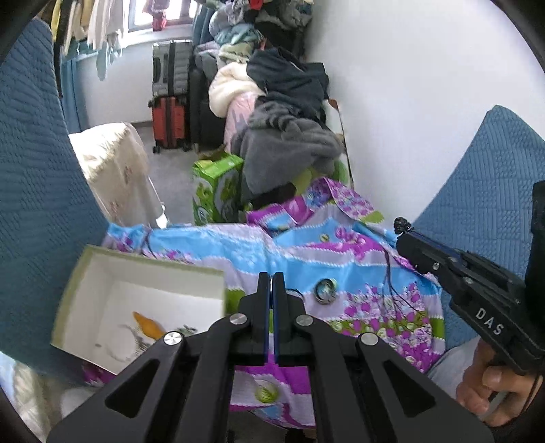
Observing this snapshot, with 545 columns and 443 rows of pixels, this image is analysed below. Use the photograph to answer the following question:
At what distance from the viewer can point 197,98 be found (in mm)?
1102

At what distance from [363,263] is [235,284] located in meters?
0.29

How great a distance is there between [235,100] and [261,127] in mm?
369

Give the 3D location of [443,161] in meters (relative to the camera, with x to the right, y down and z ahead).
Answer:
(0.463, -0.168, 0.397)

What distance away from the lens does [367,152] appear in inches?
28.25

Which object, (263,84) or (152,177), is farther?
(152,177)

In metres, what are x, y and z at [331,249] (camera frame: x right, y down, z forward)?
(0.142, 0.056, 0.467)

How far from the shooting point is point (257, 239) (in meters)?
0.43

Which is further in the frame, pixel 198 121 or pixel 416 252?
pixel 198 121

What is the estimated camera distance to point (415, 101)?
0.44m

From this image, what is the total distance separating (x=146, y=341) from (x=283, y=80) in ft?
3.23

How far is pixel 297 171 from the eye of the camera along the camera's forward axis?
2.070 feet

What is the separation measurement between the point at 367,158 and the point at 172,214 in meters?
0.96

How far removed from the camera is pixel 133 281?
1.027 ft

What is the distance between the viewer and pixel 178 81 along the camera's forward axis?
1036mm

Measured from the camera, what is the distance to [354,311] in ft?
1.17

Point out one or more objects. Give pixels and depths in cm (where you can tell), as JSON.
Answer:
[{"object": "dark patterned bangle", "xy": [325, 290]}, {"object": "thin dark bracelet", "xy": [296, 292]}, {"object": "bright floral cloth", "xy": [341, 273], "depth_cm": 42.1}, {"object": "open pale green box", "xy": [143, 269], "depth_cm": 27.4}]

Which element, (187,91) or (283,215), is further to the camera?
(187,91)
